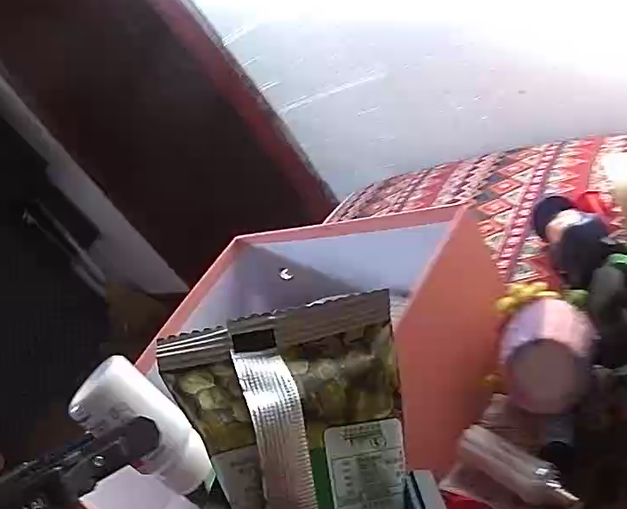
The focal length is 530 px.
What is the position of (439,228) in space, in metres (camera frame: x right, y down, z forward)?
(0.092, -0.020, 0.382)

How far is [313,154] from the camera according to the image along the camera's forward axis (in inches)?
39.79

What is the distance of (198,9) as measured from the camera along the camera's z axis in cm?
88.3

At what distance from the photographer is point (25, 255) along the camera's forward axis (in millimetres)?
2005

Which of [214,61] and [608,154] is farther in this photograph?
[214,61]

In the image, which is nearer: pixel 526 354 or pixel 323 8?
pixel 526 354

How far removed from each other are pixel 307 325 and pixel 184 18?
37.37 inches

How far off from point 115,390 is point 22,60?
4.662 feet

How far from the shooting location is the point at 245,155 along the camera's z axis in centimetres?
111.2

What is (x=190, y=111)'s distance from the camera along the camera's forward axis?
110.0 centimetres

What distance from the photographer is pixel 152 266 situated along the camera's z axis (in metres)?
1.89

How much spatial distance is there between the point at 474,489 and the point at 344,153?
0.73m

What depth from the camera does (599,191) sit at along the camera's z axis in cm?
47.7

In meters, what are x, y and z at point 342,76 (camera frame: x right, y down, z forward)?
(0.046, -0.292, 0.830)

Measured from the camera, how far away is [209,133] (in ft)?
3.67

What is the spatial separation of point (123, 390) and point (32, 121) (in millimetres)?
1654

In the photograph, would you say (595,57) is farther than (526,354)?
Yes

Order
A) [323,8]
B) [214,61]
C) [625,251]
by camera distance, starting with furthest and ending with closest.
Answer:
1. [214,61]
2. [323,8]
3. [625,251]

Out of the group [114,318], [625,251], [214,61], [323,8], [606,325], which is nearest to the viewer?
[606,325]

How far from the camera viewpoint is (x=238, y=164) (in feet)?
3.76

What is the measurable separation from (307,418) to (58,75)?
1442mm

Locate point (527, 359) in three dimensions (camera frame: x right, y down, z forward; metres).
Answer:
(0.131, 0.061, 0.300)

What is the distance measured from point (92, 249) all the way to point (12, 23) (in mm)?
1085
